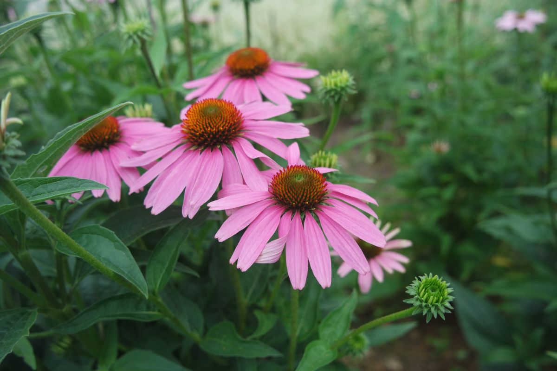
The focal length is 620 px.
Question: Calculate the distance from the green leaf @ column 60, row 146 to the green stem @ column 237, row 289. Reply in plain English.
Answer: A straight line from the green leaf @ column 60, row 146 to the green stem @ column 237, row 289 would be 12.3 cm long.

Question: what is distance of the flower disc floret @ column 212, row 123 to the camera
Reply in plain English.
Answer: From the lens, the flower disc floret @ column 212, row 123 is about 31.6 cm away.

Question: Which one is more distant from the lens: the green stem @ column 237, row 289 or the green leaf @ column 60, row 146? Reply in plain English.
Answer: Between the green leaf @ column 60, row 146 and the green stem @ column 237, row 289, the one that lies farther from the camera is the green stem.

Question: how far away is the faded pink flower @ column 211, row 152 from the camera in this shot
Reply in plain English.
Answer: From the lens, the faded pink flower @ column 211, row 152 is about 32.0 cm away.

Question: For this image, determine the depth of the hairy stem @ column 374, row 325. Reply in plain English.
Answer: Looking through the camera, the hairy stem @ column 374, row 325 is about 30.9 cm away.

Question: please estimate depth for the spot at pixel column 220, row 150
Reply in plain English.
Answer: The range from the camera to the spot at pixel column 220, row 150 is 32.0 cm.

